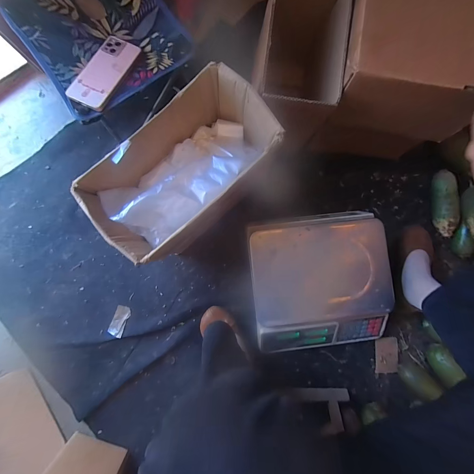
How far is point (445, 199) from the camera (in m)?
0.634
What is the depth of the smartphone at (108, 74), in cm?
47.2
